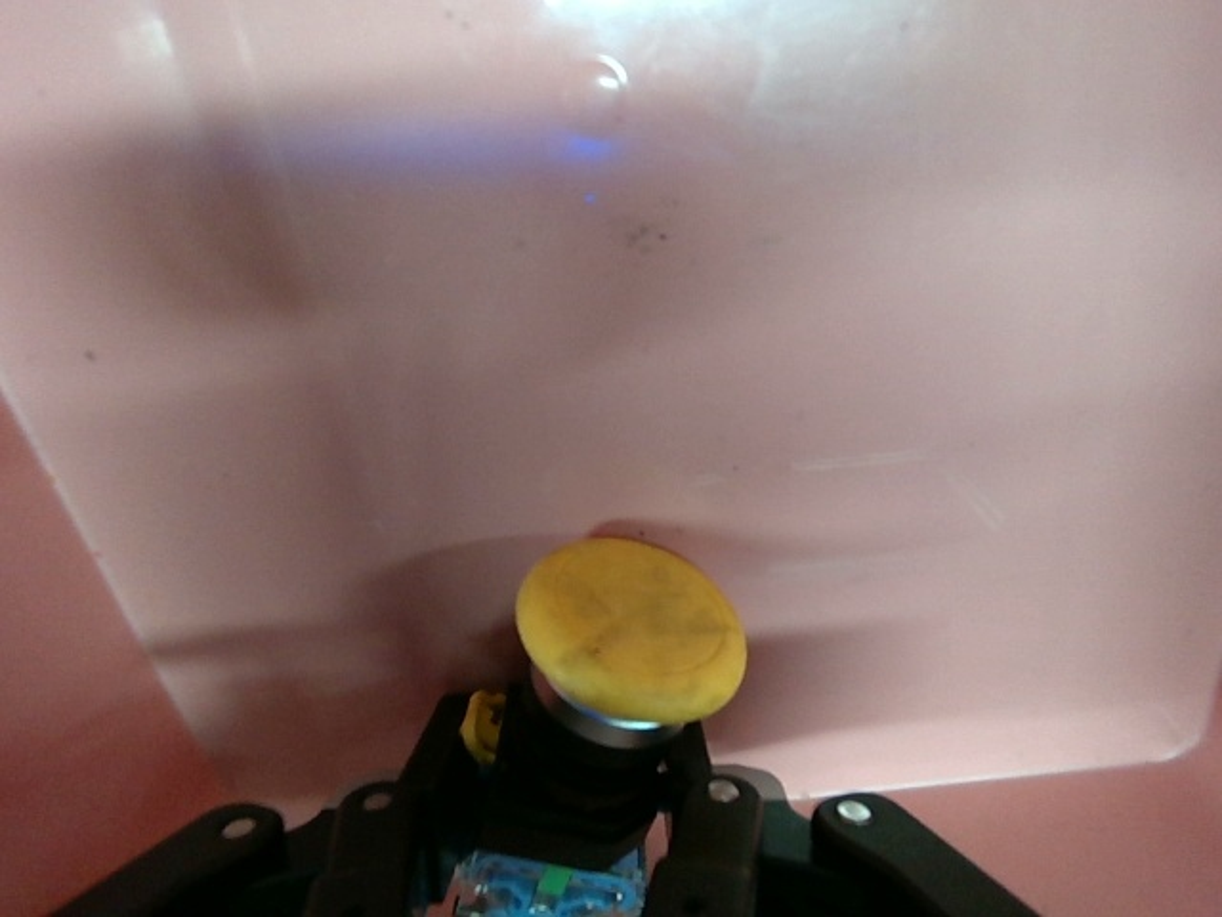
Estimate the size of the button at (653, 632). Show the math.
True span ≈ 4.0 cm
Opposite edges: (516, 613), (745, 646)
Span in pixels = sqrt((745 - 516)^2 + (646 - 613)^2) = 231 px
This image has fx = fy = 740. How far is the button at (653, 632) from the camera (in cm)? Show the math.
Depth = focal length * true span / span in pixels = 740 * 4.0 / 231 = 12.8 cm
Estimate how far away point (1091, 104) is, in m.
0.104
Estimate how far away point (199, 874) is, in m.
0.097
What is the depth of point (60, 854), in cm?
13.3
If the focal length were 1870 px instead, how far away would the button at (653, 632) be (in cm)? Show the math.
Depth = focal length * true span / span in pixels = 1870 * 4.0 / 231 = 32.4 cm
